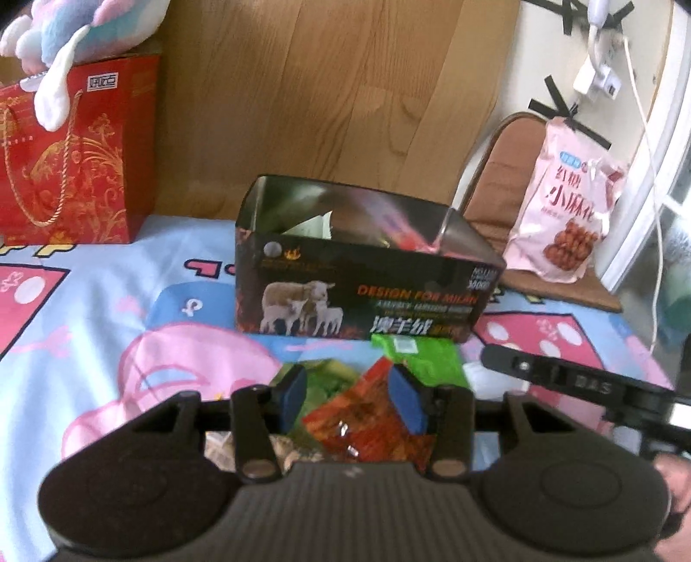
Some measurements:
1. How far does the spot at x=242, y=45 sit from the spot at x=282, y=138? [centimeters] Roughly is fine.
Approximately 13 cm.
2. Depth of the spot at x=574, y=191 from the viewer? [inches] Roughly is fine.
Approximately 14 in.
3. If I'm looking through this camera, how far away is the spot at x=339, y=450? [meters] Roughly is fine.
Approximately 0.16 m.
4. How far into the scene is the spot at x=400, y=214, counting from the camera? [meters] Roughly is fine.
Approximately 0.32 m.
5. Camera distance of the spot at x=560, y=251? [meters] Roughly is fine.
Approximately 0.40 m.
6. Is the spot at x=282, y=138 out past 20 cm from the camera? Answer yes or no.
Yes.
